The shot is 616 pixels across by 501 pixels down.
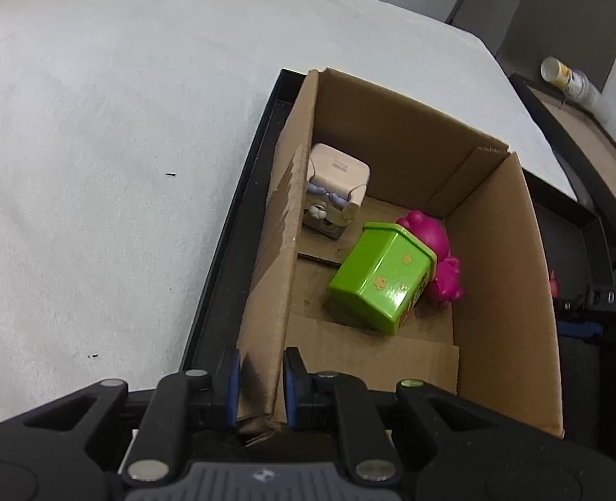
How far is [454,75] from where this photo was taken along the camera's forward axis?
1.637 ft

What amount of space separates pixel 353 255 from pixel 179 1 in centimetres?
41.8

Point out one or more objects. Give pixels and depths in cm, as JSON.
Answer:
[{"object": "pale cube toy", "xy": [335, 189], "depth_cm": 22.6}, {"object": "green box toy", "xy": [382, 275], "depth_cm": 20.5}, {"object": "cardboard box", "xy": [283, 249], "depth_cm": 15.4}, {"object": "white cloth-covered table", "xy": [33, 150], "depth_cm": 23.2}]

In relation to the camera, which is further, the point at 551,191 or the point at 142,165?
the point at 551,191

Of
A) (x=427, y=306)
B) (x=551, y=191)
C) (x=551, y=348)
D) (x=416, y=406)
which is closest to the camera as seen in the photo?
(x=416, y=406)

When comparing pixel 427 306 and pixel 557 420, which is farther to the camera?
pixel 427 306

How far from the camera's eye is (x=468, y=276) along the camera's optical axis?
0.827 ft

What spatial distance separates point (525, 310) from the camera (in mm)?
194

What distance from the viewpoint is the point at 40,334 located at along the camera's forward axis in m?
0.17

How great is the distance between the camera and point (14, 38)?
0.30 m

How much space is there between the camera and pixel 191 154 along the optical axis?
27.2 centimetres

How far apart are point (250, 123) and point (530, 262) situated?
0.23 m

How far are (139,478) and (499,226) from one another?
24.4 cm

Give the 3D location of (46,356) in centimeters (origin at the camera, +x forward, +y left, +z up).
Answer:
(17.0, 14.0, -5.7)

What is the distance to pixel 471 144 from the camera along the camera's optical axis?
23.5cm

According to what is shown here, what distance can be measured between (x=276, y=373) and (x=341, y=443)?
0.197 feet

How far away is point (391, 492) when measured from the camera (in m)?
0.05

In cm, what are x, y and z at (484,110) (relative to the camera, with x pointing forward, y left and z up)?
(46.8, -24.6, 19.0)
